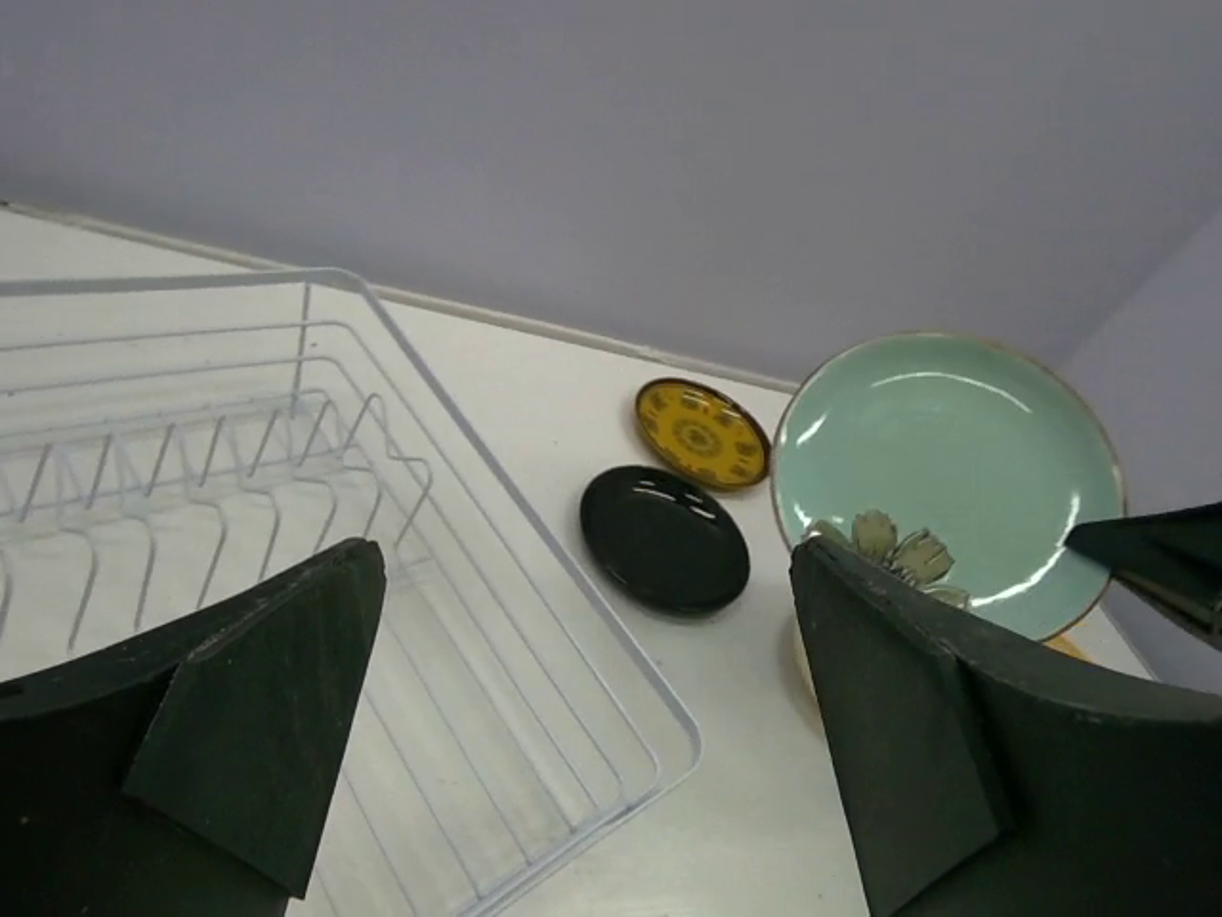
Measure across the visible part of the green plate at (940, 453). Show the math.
Physical size ≈ 17.6 cm
Opposite edges: (791, 405), (1090, 521)
Apparent size = √((1090 − 791)² + (521 − 405)²) = 321 px
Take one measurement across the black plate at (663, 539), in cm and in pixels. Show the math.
Physical size ≈ 14.6 cm
Opposite edges: (600, 475), (728, 603)
Apparent size = √((728 − 600)² + (603 − 475)²) = 181 px
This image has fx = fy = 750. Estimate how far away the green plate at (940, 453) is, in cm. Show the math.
Depth = focal length × physical size ÷ apparent size = 750 × 17.6 ÷ 321 = 41.1 cm
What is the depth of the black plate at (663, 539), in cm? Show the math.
Depth = focal length × physical size ÷ apparent size = 750 × 14.6 ÷ 181 = 60.5 cm
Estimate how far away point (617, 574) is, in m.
0.552
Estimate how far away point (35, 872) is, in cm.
6.4
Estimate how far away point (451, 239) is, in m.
0.708
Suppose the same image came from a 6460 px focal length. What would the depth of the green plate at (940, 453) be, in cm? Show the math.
Depth = focal length × physical size ÷ apparent size = 6460 × 17.6 ÷ 321 = 354.2 cm
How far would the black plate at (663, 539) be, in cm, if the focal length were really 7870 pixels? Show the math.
Depth = focal length × physical size ÷ apparent size = 7870 × 14.6 ÷ 181 = 634.8 cm
